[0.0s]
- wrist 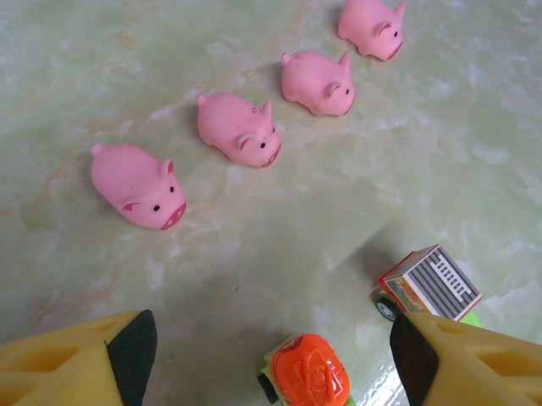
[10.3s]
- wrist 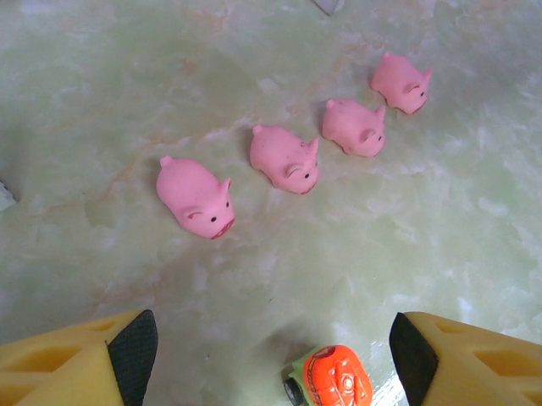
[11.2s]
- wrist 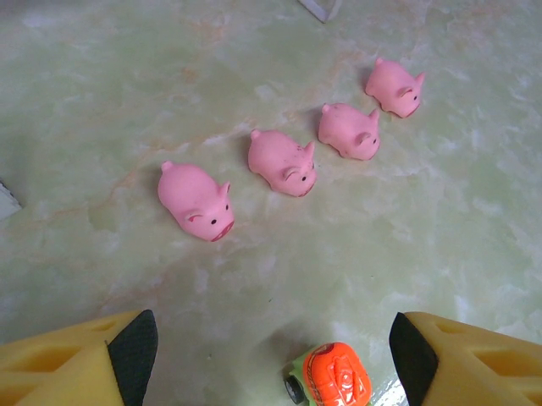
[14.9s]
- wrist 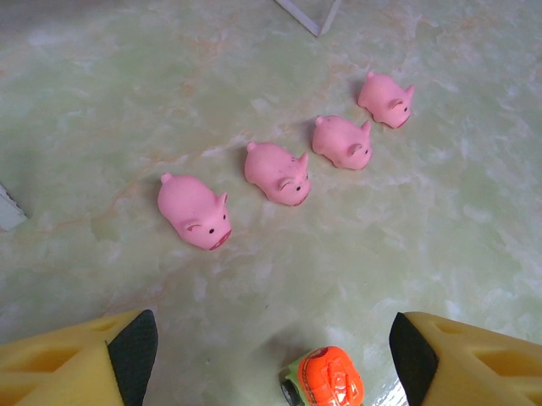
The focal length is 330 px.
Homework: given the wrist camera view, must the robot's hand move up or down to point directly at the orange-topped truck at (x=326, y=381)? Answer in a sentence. Judging by the wrist camera, the tool tip reaches alignment with the orange-topped truck at (x=326, y=381) by moving down.
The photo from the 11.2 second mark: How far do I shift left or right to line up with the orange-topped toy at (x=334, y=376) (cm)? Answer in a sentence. The side offset from the fingertips to the orange-topped toy at (x=334, y=376) works out to 2.7 cm to the right.
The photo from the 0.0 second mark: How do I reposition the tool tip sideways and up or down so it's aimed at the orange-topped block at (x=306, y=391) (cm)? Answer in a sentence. The gripper is lined up with the orange-topped block at (x=306, y=391) once it moves 1.2 cm to the right and 4.8 cm down.
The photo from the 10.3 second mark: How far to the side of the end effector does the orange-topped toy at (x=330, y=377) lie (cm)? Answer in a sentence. The arm's lateral step to align the jaws with the orange-topped toy at (x=330, y=377) is 2.4 cm to the right.
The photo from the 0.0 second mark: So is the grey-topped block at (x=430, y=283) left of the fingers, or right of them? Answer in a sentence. Measured against the claw, the grey-topped block at (x=430, y=283) lies right.
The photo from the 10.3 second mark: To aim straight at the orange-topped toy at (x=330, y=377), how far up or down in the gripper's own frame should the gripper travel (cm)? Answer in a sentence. Viewed through the wrist-mounted camera, the orange-topped toy at (x=330, y=377) is displaced vertically from the gripper's boresight by 6.3 cm down.
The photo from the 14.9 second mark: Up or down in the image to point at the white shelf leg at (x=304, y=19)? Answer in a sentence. As shown by the wrist cam, the gripper reaches the white shelf leg at (x=304, y=19) in aim by moving up.
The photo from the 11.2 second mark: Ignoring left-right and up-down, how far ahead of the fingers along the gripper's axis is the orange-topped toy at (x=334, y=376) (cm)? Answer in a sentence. Moving straight along its axis, the tool tip reaches the level of the orange-topped toy at (x=334, y=376) after 2.2 cm.
